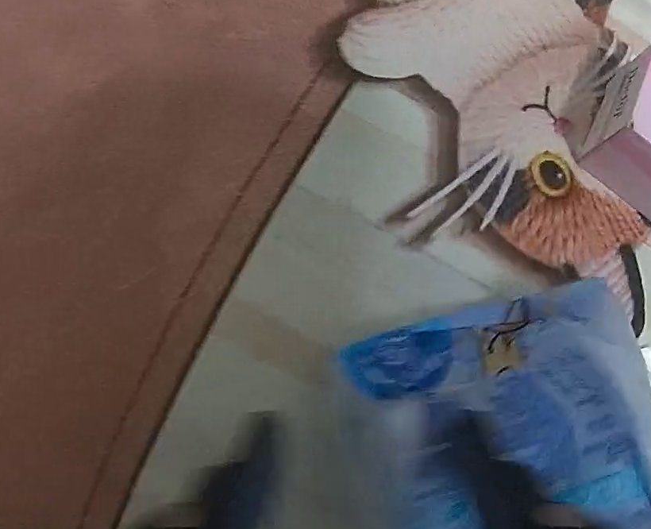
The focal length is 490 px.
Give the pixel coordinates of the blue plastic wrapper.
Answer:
(530, 392)

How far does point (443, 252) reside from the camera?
0.522ft

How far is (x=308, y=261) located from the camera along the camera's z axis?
15.8cm

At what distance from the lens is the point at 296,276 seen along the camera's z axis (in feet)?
0.514

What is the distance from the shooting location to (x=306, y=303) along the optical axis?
0.155 meters

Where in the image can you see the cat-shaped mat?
(522, 19)

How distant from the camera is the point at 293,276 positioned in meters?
0.157

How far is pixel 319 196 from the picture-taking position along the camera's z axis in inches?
6.40

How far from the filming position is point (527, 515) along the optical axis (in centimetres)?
7.0
